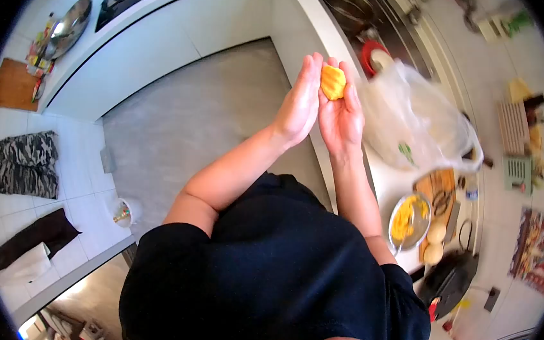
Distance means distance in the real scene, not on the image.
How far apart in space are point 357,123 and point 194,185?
0.919 ft

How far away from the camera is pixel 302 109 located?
222 mm

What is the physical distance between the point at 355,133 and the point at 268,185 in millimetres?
191

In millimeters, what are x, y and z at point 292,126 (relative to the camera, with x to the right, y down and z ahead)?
(25, -52, 230)

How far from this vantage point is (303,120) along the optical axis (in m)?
0.234

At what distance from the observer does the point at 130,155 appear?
129.5 cm

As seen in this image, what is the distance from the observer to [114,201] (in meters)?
1.150

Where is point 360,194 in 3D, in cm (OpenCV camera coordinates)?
(15.3, 4.1, 31.6)

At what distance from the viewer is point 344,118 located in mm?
281

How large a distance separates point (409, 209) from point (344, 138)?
471 millimetres

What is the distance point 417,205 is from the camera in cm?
52.8

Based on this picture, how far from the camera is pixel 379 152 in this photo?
482 mm

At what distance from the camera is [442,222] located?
537 mm

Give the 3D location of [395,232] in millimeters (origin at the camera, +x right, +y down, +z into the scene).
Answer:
(414, 208, 540)

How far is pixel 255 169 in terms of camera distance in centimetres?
28.8

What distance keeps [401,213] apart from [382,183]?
0.394 feet

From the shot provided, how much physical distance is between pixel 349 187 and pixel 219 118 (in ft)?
3.866
